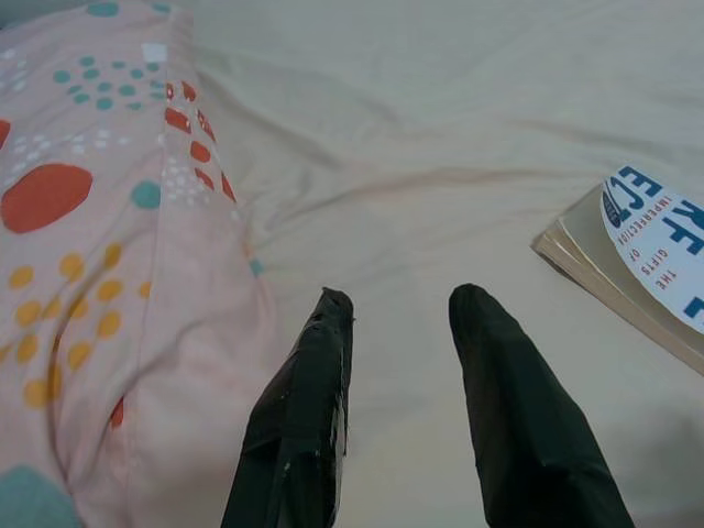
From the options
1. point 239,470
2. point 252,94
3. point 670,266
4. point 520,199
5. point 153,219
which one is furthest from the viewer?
point 252,94

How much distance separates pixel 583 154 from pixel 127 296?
1.526ft

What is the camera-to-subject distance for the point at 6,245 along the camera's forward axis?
272mm

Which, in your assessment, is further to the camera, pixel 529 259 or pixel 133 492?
pixel 529 259

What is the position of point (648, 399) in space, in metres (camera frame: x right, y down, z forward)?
(0.224, 0.101, 0.345)

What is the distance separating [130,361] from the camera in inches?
9.29

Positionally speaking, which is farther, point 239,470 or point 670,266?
point 670,266

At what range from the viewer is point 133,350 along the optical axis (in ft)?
0.787

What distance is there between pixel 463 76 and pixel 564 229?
0.283m

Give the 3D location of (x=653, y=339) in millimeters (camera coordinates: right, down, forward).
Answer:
(243, 58, 366)

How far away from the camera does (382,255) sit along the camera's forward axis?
43.6 cm

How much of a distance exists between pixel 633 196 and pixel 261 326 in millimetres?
363

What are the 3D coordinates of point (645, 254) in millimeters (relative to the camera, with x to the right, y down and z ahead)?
(243, -11, 377)

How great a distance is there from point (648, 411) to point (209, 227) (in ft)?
1.171

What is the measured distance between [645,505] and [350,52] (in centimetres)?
60.7

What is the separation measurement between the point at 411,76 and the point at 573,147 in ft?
0.743

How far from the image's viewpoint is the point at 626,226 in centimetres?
39.1

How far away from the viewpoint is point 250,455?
0.064 metres

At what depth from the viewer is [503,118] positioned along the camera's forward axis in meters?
0.530

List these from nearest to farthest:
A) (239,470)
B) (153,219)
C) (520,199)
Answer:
(239,470)
(153,219)
(520,199)

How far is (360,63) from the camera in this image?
24.18 inches

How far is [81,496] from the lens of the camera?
218mm

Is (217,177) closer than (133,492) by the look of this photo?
No
